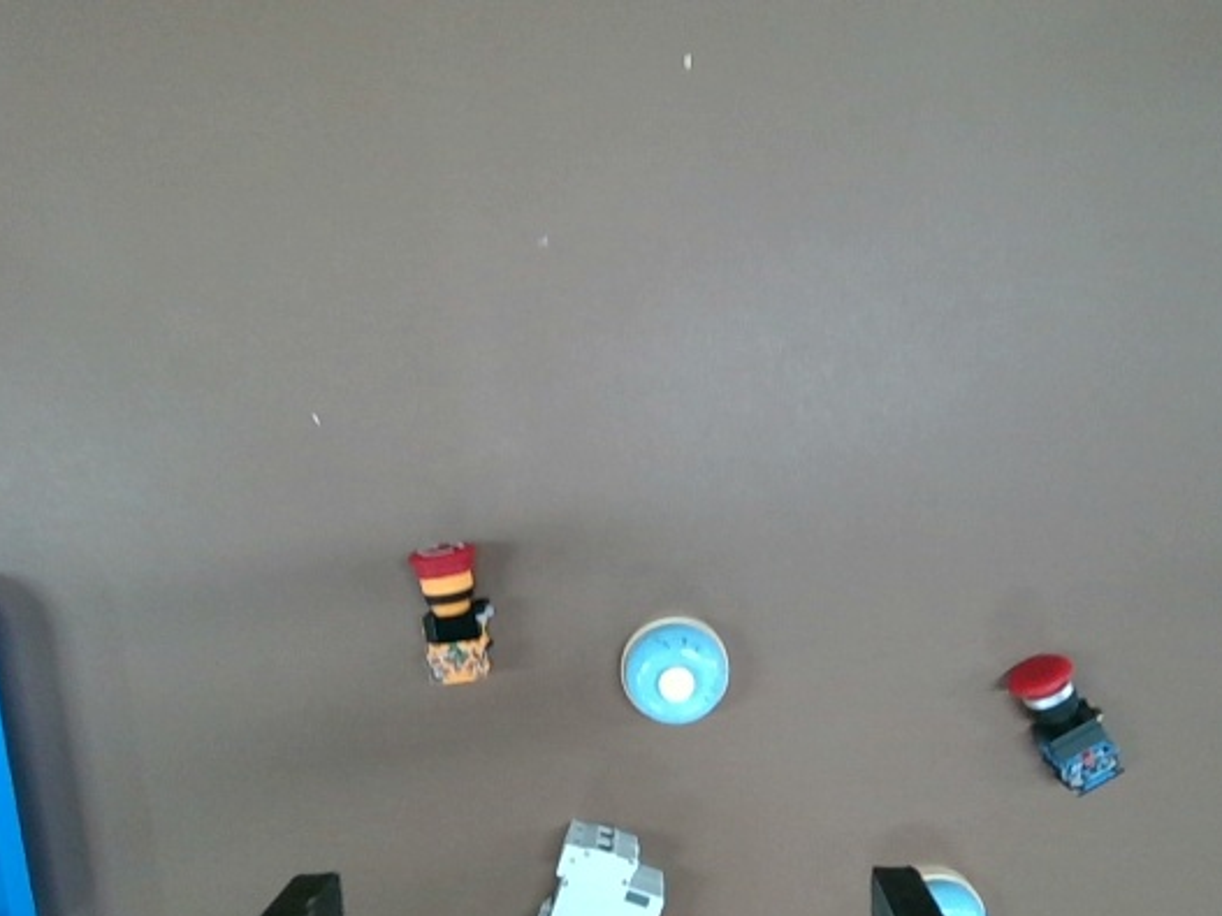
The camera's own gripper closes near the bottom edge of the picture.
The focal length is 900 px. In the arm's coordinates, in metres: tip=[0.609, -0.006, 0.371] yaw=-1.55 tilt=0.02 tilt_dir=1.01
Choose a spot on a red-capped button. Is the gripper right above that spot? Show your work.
Red-capped button: at (1044, 673)
Spot straight below the gripper: (649, 592)
Offset right in the picture ≈ 0.230 m
Offset up in the picture ≈ -0.049 m
Picture right, in the arm's axes = (cos(yaw), sin(yaw)) = (cos(-1.55), sin(-1.55)) = (0.021, -1.000)
Picture up, in the arm's axes = (-sin(yaw), cos(yaw)) = (1.000, 0.021)
Move = offset right × picture right + offset up × picture up = 0.230 × (0.021, -1.000) + (-0.049) × (1.000, 0.021) = (-0.044, -0.231) m
Target = tip + move = (0.609, -0.006) + (-0.044, -0.231) = (0.565, -0.237) m
Distance to move = √((-0.044)² + (-0.231)²) = 0.235 m
Lined up (within 0.02 m)? 0.235 ≥ 0.02, so no
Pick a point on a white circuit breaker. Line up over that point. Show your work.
White circuit breaker: at (601, 914)
Spot straight below the gripper: (649, 592)
Offset right in the picture ≈ -0.031 m
Offset up in the picture ≈ -0.186 m
Picture right, in the arm's axes = (cos(yaw), sin(yaw)) = (cos(-1.55), sin(-1.55)) = (0.021, -1.000)
Picture up, in the arm's axes = (-sin(yaw), cos(yaw)) = (1.000, 0.021)
Move = offset right × picture right + offset up × picture up = -0.031 × (0.021, -1.000) + (-0.186) × (1.000, 0.021) = (-0.187, 0.027) m
Target = tip + move = (0.609, -0.006) + (-0.187, 0.027) = (0.422, 0.021) m
Distance to move = √((-0.187)² + 0.027²) = 0.189 m
Lined up before the move (within 0.02 m)? 0.189 ≥ 0.02, so no
